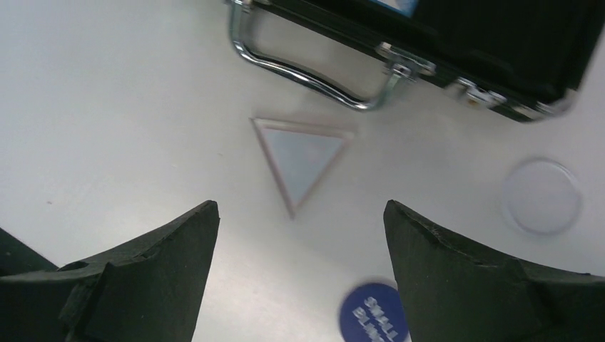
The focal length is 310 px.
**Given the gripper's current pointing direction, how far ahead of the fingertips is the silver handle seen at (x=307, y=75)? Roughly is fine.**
0.09m

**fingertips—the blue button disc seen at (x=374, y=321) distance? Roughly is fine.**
0.11m

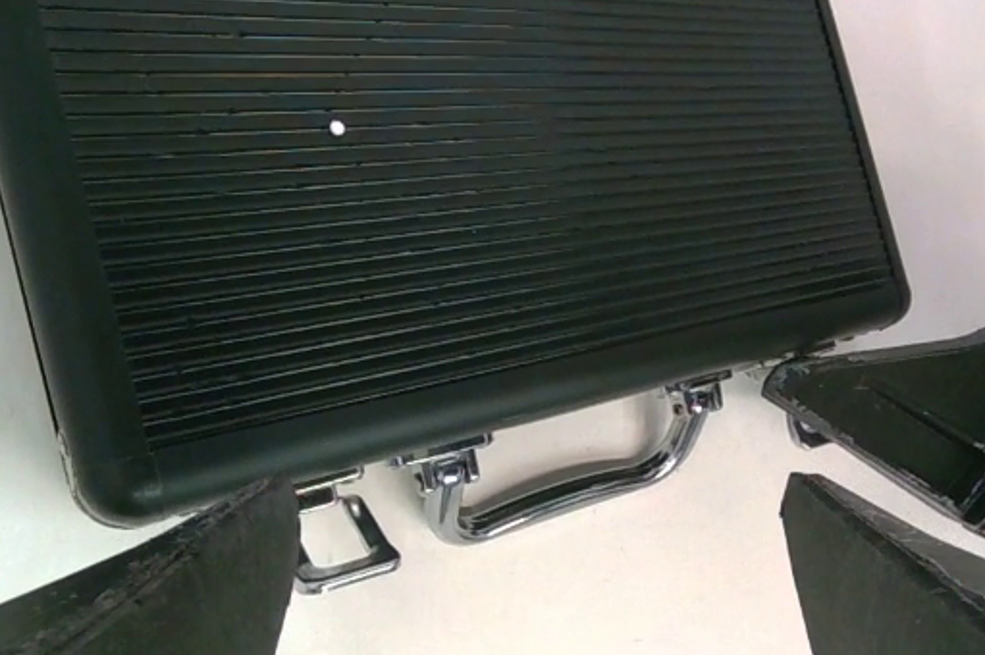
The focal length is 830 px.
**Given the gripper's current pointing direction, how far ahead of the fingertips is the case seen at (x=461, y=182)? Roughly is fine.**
0.12m

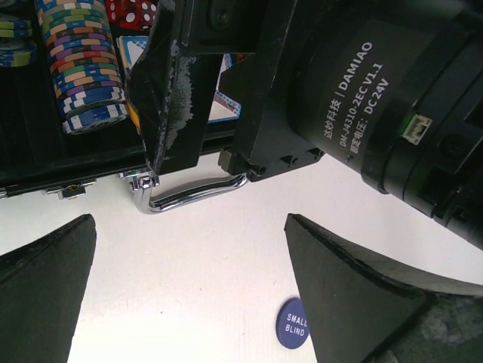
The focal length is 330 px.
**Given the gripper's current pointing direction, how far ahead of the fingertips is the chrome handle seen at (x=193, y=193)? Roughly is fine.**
0.08m

